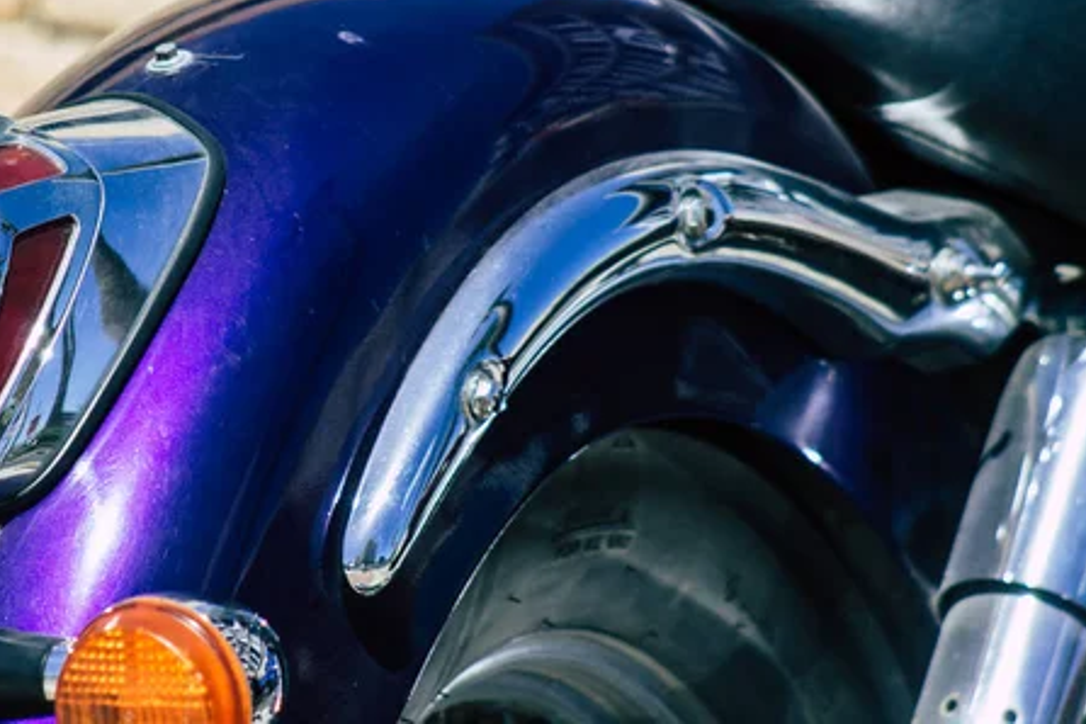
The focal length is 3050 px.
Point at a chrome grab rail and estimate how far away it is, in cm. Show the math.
Pixel: (669, 239)
Opposite edges: (397, 394), (994, 215)
Span in pixels = sqrt((994 - 397)**2 + (394 - 215)**2) = 623 px
Real span ~ 27.0 cm
Distance = focal length * real span / span in pixels = 3050 * 27.0 / 623 = 132.2 cm
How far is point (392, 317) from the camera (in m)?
1.246
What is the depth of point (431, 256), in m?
1.263
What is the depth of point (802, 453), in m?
1.419
